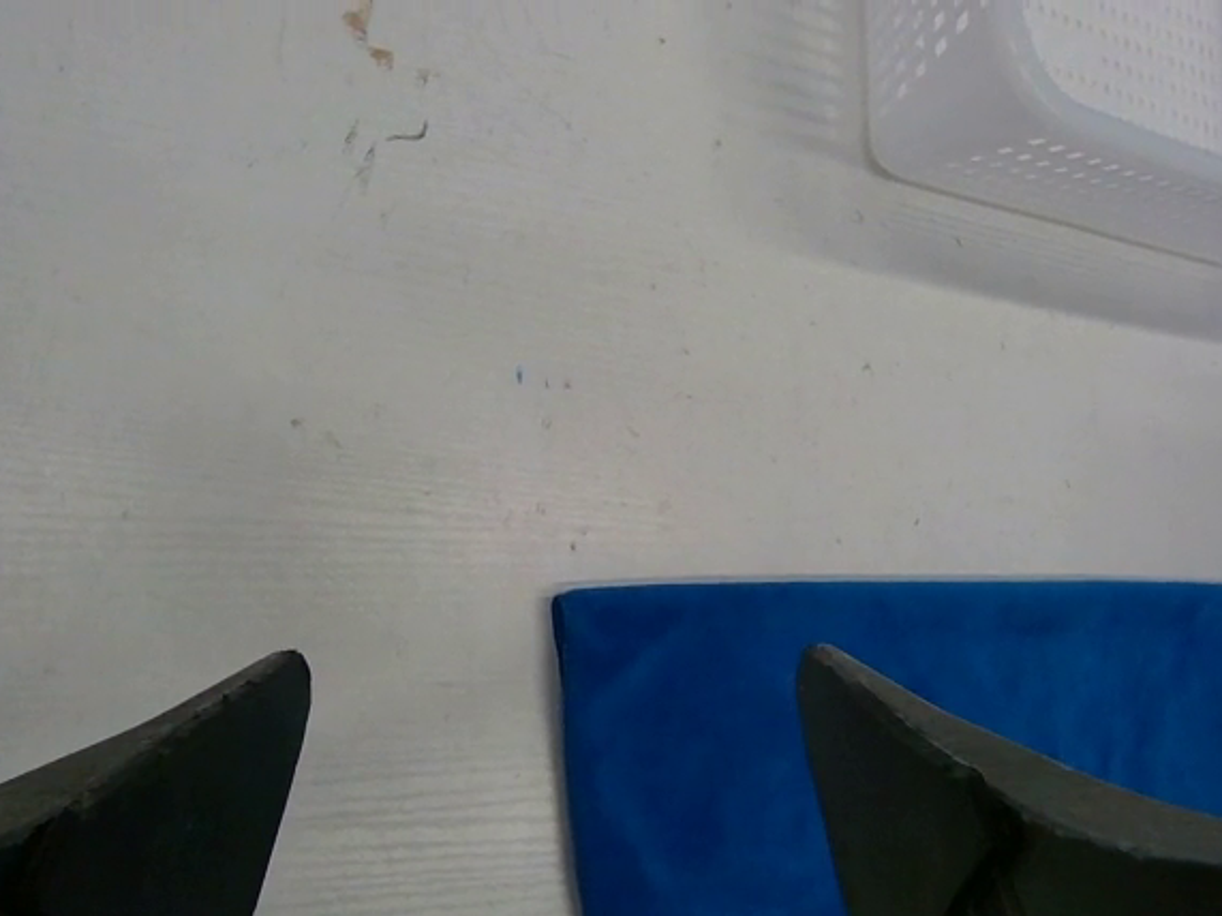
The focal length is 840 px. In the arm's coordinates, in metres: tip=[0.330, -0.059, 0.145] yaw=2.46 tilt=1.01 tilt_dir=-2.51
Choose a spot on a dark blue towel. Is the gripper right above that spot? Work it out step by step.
Dark blue towel: pixel (1135, 683)
Spot straight below the gripper: (412, 637)
Offset right in the picture ~ 0.350 m
Offset up in the picture ~ -0.025 m
Picture right, in the arm's axes = (cos(yaw), sin(yaw)) = (cos(2.46), sin(2.46)) = (-0.777, 0.630)
Picture up, in the arm's axes = (-sin(yaw), cos(yaw)) = (-0.630, -0.777)
Move = offset right * picture right + offset up * picture up = 0.350 * (-0.777, 0.630) + (-0.025) * (-0.630, -0.777) = (-0.256, 0.240) m
New position = tip + move = (0.330, -0.059) + (-0.256, 0.240) = (0.074, 0.181) m
Distance to move = sqrt((-0.256)**2 + 0.240**2) = 0.351 m
Lined up (within 0.02 m)? 0.351 >= 0.02, so no
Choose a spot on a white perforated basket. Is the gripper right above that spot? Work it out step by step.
White perforated basket: pixel (1103, 116)
Spot straight below the gripper: (412, 637)
Offset right in the picture ~ 0.207 m
Offset up in the picture ~ 0.175 m
Picture right, in the arm's axes = (cos(yaw), sin(yaw)) = (cos(2.46), sin(2.46)) = (-0.777, 0.630)
Picture up, in the arm's axes = (-sin(yaw), cos(yaw)) = (-0.630, -0.777)
Move = offset right * picture right + offset up * picture up = 0.207 * (-0.777, 0.630) + 0.175 * (-0.630, -0.777) = (-0.271, -0.006) m
New position = tip + move = (0.330, -0.059) + (-0.271, -0.006) = (0.059, -0.065) m
Distance to move = sqrt((-0.271)**2 + (-0.006)**2) = 0.271 m
Lined up (within 0.02 m)? 0.271 >= 0.02, so no
